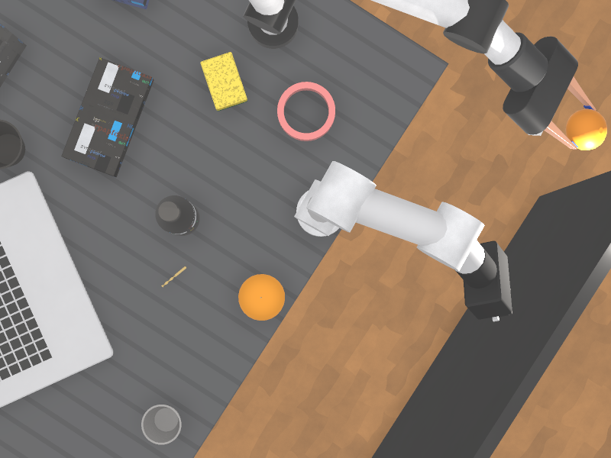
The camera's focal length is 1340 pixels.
Input: how far away is the box at (x=108, y=117) from the camera in this shot
In m, please.
Output: 2.24 metres
Input: how far away is the surface at (x=459, y=335) from the camera in this shot
In m, please.
Output: 2.90 metres
Input: how far away is the bottle at (x=177, y=215) from the camera in this shot
In m, please.
Output: 2.05 metres
Input: how far away is the cup at (x=161, y=424) from the camera in this shot
In m, please.
Output: 2.25 metres
Input: how far away is the surface at (x=276, y=66) from the camera in this shot
In m, please.
Output: 2.28 metres
Input: how far away is the surface at (x=241, y=155) from the camera in this shot
In m, please.
Output: 2.27 metres
